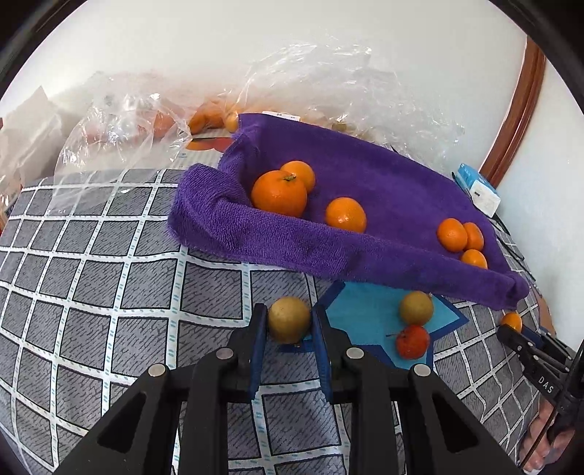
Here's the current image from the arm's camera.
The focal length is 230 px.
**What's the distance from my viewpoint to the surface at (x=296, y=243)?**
13.5 centimetres

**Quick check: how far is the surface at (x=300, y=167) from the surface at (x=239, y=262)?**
9.9 centimetres

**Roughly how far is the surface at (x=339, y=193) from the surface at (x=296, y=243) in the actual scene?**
11.2 centimetres

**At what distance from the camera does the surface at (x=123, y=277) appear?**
11.5 centimetres

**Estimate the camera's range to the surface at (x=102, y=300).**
10.2 centimetres

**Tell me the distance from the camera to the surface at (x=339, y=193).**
22.0 centimetres

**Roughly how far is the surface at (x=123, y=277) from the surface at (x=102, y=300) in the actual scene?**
2.2 centimetres

